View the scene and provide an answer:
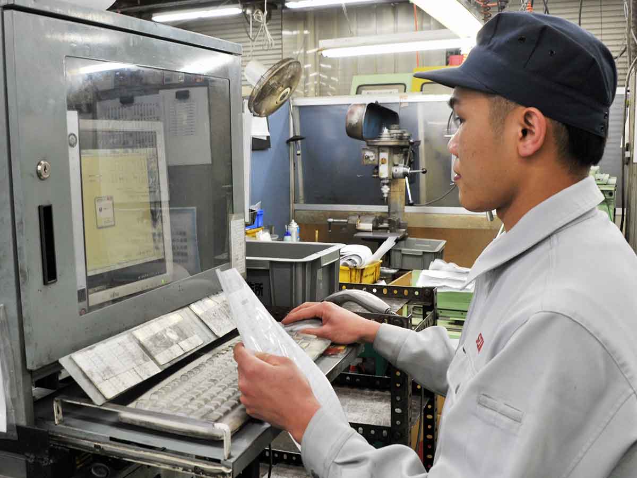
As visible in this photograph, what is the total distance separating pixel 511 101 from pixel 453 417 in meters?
0.48

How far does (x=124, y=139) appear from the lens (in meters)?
1.07

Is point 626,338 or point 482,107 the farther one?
point 482,107

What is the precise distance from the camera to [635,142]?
2.92 metres

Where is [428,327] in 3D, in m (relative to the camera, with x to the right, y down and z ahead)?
(0.28, 0.22, 1.45)

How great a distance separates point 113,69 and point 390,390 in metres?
1.07

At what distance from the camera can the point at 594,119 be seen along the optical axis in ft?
2.88

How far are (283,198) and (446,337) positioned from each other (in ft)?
9.47

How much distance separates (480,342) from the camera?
37.2 inches

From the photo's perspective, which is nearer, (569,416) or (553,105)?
(569,416)

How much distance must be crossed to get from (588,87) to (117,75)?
773mm

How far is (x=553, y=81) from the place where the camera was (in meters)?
0.86

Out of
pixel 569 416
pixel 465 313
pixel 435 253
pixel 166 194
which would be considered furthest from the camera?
pixel 435 253

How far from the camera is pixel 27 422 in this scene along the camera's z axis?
0.86 metres

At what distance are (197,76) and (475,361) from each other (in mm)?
817

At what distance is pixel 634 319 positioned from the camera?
78cm

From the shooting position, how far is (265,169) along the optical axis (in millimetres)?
3898

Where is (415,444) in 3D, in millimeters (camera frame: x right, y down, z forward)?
(341, 718, 2021)

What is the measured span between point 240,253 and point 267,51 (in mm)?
6729

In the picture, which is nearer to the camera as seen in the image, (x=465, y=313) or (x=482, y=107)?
(x=482, y=107)

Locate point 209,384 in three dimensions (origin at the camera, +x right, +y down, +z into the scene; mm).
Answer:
(-186, 248, 986)

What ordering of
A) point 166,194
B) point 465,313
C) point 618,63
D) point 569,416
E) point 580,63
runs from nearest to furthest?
point 569,416 → point 580,63 → point 166,194 → point 465,313 → point 618,63

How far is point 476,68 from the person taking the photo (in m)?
0.92
